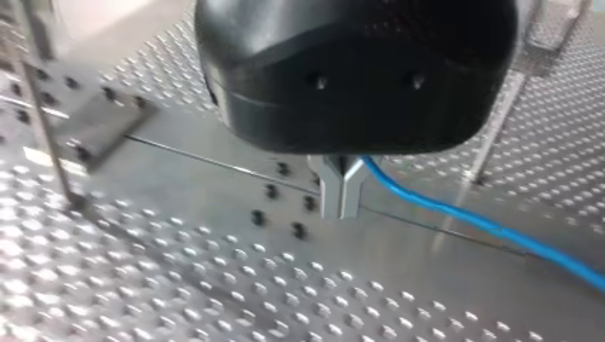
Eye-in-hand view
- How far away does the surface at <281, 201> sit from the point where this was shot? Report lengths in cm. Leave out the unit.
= 32.5
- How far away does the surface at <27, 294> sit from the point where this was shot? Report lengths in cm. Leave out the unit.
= 24.2
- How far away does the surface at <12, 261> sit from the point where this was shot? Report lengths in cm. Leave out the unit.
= 25.6
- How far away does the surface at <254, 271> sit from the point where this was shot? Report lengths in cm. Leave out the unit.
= 27.5
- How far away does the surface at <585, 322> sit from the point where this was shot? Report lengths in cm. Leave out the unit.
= 28.2
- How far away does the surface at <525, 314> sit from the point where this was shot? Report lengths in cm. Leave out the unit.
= 28.0
